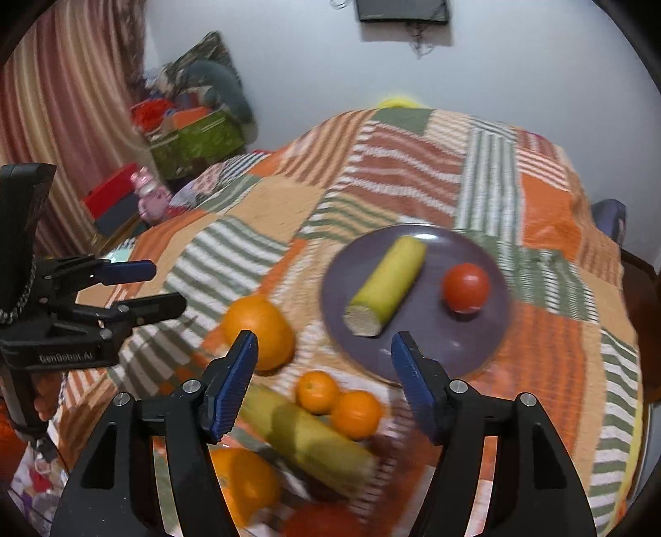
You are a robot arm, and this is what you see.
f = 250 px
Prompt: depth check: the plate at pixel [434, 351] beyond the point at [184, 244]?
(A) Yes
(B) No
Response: (B)

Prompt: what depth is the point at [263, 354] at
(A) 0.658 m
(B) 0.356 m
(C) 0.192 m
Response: (C)

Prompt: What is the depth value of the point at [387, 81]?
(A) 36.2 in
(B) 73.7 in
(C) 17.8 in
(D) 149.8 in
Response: (A)

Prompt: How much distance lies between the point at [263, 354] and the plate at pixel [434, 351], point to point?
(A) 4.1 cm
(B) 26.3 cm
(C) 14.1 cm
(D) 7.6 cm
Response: (C)

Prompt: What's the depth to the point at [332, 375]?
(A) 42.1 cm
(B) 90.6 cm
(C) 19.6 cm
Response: (C)

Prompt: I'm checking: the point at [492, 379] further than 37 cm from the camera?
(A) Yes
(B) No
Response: (B)

